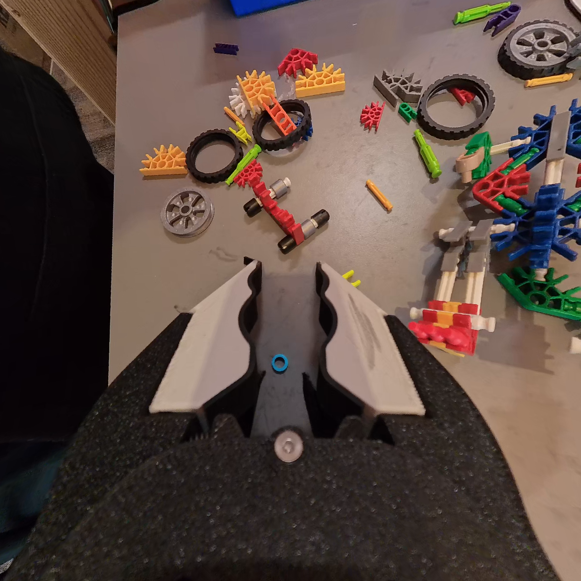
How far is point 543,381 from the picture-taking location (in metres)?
0.124

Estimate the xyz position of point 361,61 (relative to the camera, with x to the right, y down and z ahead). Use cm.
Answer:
(5.6, -18.1, 19.3)

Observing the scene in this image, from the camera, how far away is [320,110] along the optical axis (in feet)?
0.615

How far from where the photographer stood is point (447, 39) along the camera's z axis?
7.31 inches

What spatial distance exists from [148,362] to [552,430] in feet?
0.596

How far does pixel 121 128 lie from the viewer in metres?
0.214

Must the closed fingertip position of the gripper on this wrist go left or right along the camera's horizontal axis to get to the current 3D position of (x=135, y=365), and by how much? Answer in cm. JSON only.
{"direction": "left", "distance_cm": 4.7}

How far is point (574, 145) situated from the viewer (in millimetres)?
116

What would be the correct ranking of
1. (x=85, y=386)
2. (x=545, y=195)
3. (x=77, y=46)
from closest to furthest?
(x=545, y=195)
(x=85, y=386)
(x=77, y=46)

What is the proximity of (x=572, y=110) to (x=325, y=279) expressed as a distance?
0.150 meters

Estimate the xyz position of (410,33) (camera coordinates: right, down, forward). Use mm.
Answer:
(95, -203, 192)

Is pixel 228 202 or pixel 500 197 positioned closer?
pixel 500 197

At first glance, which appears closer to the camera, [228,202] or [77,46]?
[228,202]

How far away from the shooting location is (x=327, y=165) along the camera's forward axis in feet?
0.574

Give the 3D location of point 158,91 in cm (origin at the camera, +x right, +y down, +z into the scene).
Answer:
(-11.9, -17.9, 21.9)

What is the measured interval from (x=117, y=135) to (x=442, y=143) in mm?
261

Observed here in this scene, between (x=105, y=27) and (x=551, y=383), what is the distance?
0.843 m

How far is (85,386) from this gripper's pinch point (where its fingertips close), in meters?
0.158

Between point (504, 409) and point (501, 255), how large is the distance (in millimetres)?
84

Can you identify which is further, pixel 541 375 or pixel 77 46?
pixel 77 46

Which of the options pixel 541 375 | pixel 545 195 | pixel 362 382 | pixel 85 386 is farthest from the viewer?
pixel 85 386

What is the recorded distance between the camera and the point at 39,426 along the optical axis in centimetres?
14.3

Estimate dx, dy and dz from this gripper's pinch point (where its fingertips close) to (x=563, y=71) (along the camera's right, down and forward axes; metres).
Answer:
(0.181, -0.130, 0.009)

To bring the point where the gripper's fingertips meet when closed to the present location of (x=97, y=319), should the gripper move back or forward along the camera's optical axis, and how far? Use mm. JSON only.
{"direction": "forward", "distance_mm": 19}

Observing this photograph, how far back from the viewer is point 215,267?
0.551ft

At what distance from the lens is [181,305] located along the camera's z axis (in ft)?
0.540

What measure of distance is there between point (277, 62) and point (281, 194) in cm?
13.1
